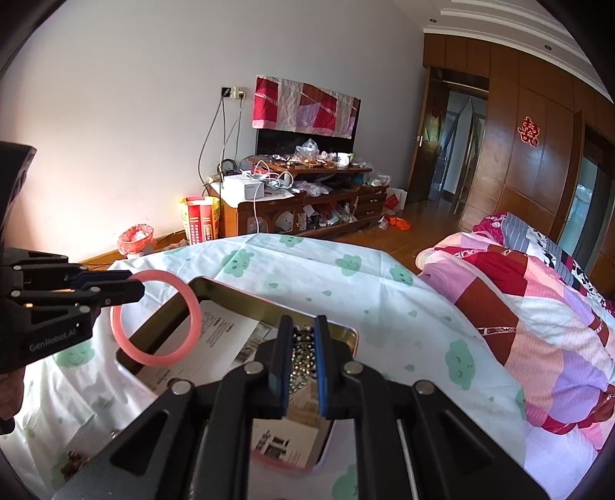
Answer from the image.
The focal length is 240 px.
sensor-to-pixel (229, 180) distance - 1.16 meters
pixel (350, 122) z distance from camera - 1.61 meters
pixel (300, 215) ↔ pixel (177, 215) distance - 0.81 meters
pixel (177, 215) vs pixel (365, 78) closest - pixel (177, 215)
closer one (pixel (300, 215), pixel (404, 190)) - pixel (300, 215)
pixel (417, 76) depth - 1.95 meters
